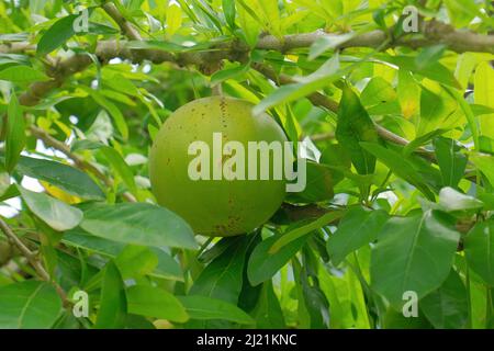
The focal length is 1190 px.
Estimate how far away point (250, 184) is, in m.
1.14
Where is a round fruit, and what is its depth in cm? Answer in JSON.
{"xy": [211, 192], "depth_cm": 113.5}
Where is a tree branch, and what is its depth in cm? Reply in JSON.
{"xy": [335, 109], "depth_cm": 121.8}
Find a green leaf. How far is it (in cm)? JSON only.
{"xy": [118, 248], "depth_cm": 104.9}
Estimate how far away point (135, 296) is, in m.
1.02
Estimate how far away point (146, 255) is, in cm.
101.1
